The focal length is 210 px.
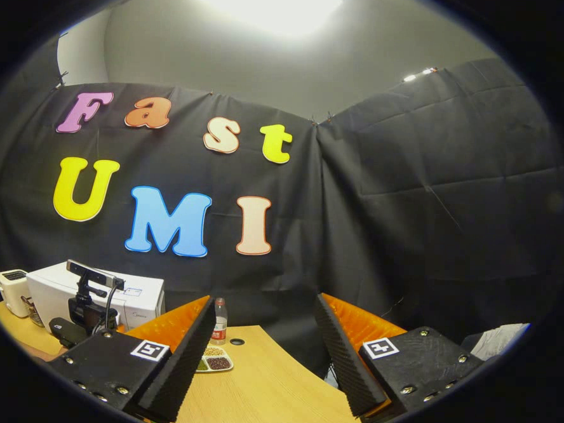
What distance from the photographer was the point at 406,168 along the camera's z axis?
0.720 metres

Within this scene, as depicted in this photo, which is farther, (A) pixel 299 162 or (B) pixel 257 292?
(A) pixel 299 162

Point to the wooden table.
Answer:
(268, 393)

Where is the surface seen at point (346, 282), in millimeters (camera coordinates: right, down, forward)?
(287, 347, 813)

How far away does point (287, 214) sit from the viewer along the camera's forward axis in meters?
0.952

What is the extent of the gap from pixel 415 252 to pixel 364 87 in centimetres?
167.7

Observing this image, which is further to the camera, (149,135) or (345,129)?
(345,129)

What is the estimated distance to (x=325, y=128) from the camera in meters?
1.110

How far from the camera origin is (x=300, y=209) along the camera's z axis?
0.986 meters

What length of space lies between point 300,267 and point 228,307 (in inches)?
15.13

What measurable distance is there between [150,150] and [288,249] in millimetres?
788

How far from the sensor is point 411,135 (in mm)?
700

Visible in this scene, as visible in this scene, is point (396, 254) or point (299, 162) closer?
point (396, 254)

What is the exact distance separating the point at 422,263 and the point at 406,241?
0.395 feet

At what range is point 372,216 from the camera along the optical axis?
81.2 centimetres

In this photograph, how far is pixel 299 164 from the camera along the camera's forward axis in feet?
3.452

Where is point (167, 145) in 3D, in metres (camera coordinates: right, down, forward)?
(-0.484, -0.327, 0.733)

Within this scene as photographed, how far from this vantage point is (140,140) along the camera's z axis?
0.672 meters
